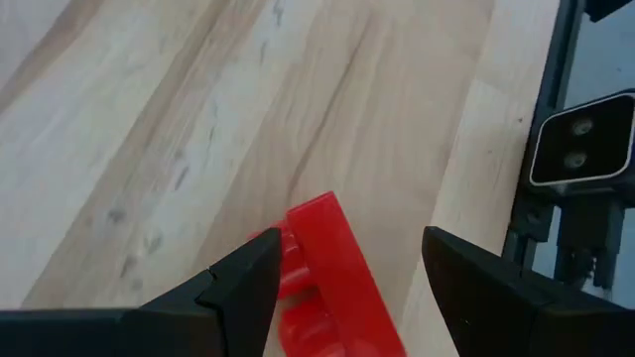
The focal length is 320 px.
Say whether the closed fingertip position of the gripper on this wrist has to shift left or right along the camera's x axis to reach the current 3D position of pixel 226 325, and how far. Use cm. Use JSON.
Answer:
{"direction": "left", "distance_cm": 2.8}

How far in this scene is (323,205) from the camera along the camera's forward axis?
112 millimetres

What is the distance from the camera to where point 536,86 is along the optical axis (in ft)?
0.629

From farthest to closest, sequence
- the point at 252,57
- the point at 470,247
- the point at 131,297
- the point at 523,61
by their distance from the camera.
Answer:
1. the point at 523,61
2. the point at 252,57
3. the point at 131,297
4. the point at 470,247

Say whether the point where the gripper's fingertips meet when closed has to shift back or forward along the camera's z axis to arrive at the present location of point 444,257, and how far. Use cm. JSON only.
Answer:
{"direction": "back", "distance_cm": 2.0}

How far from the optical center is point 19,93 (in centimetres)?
12.2

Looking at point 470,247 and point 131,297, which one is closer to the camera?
point 470,247

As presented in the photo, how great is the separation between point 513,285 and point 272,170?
0.101 meters

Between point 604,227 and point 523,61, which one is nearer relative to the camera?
point 604,227

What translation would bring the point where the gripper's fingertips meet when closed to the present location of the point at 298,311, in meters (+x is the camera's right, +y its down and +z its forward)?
(-0.018, 0.028, 0.007)

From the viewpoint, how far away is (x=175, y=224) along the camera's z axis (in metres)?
0.128

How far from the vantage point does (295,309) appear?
0.386 ft

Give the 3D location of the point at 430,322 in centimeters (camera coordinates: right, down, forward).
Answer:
(5.1, 6.5, 14.8)

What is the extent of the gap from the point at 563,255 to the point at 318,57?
0.488 feet

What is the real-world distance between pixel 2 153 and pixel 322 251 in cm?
12.3

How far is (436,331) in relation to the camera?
14.7cm

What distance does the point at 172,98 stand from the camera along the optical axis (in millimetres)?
137

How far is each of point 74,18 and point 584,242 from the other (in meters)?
0.238

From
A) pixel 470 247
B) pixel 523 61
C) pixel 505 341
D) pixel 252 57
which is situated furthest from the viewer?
pixel 523 61

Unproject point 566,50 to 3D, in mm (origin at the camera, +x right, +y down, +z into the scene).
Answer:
(158, -85, 204)

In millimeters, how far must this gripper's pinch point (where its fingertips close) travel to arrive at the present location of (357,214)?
40

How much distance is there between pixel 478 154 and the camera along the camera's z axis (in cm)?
17.2

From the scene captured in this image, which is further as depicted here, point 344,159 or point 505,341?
point 344,159

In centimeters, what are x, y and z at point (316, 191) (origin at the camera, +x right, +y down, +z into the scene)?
(-0.2, 0.5, 14.5)

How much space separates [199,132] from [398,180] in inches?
3.70

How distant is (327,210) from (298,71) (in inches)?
3.01

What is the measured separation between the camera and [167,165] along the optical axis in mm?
131
